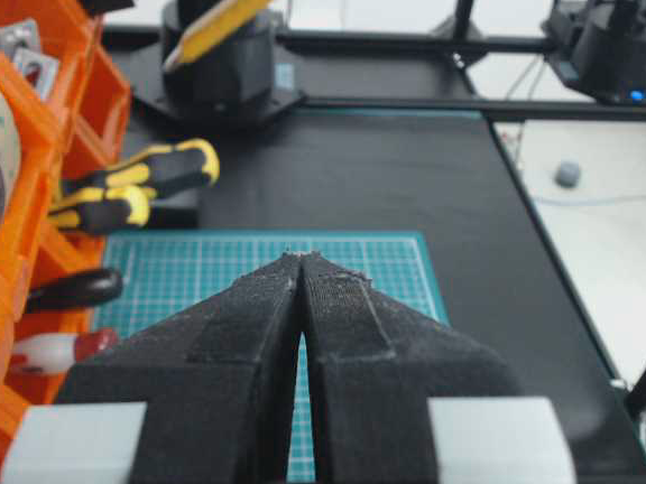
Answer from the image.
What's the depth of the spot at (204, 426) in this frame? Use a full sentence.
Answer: Looking through the camera, the spot at (204, 426) is about 0.070 m away.
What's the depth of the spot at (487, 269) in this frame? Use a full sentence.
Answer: Looking through the camera, the spot at (487, 269) is about 0.649 m away.
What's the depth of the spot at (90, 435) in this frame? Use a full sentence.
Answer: Looking through the camera, the spot at (90, 435) is about 0.068 m away.
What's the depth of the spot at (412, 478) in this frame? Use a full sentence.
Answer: Looking through the camera, the spot at (412, 478) is about 0.064 m away.
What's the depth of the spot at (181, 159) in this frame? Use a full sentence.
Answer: Looking through the camera, the spot at (181, 159) is about 0.419 m away.
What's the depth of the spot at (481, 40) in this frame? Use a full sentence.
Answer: Looking through the camera, the spot at (481, 40) is about 0.965 m away.
